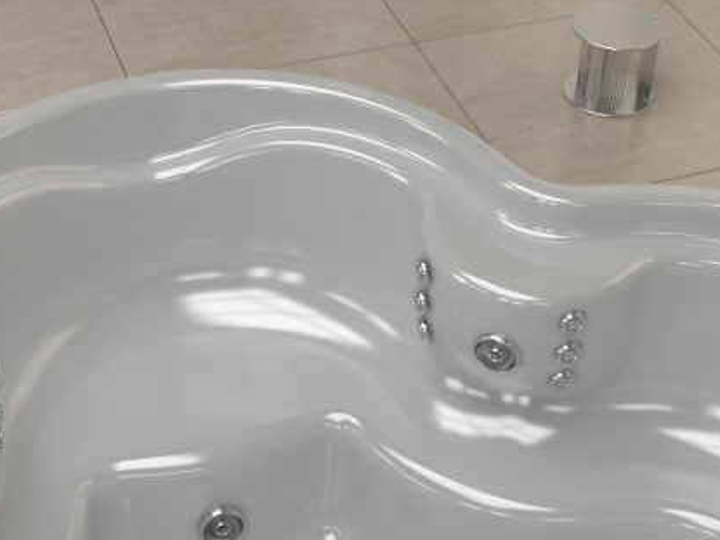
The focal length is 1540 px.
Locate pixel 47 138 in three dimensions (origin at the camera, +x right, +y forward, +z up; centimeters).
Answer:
(-50, 248, 21)

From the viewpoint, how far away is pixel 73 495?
2388 millimetres

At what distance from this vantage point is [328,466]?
257 cm

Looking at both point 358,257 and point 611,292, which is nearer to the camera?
point 611,292

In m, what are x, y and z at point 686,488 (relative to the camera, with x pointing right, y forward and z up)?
(0.51, 2.42, -0.34)

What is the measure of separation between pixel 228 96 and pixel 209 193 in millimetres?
174

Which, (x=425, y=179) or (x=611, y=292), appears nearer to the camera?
(x=611, y=292)

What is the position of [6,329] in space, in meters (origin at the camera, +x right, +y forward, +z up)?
(-0.58, 2.52, -0.10)

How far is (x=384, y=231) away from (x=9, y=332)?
64cm

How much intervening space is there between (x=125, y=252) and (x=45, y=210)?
7.9 inches

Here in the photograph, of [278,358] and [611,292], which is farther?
[278,358]

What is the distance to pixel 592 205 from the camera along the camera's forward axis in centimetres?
231

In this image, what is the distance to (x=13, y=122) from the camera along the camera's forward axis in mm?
2433

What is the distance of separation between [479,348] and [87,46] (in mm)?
881

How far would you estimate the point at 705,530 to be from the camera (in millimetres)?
2377

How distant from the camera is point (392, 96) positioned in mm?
2514

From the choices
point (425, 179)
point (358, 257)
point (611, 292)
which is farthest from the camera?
point (358, 257)

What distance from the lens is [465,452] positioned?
2467 mm

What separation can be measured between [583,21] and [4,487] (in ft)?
3.86

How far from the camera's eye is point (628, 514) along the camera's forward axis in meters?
2.39

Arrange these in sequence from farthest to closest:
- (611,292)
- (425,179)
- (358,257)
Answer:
(358,257)
(425,179)
(611,292)

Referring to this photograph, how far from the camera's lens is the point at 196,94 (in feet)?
8.36

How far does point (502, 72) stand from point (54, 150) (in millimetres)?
760
